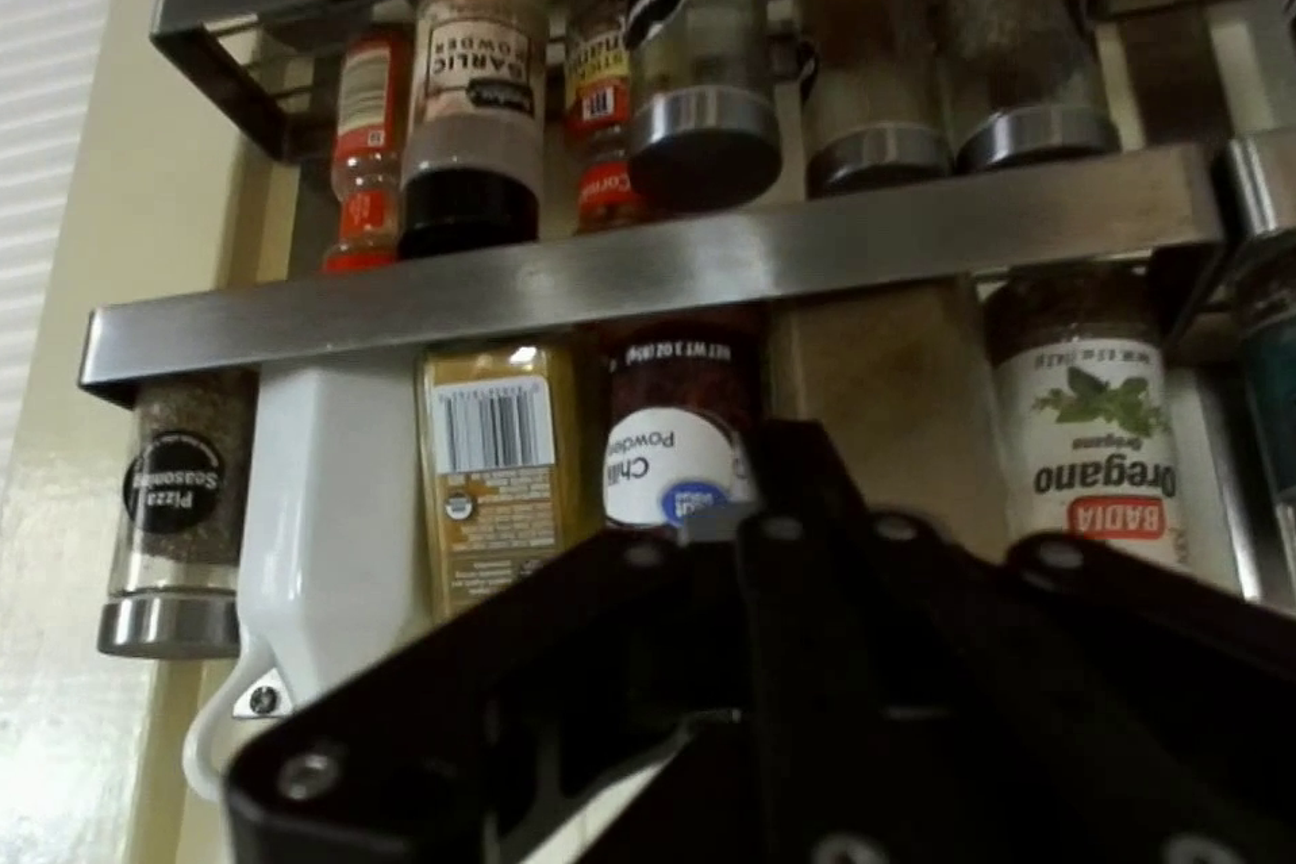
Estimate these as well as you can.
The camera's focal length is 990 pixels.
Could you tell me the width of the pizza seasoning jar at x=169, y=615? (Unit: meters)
0.033 m
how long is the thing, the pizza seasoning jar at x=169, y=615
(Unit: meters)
0.083 m
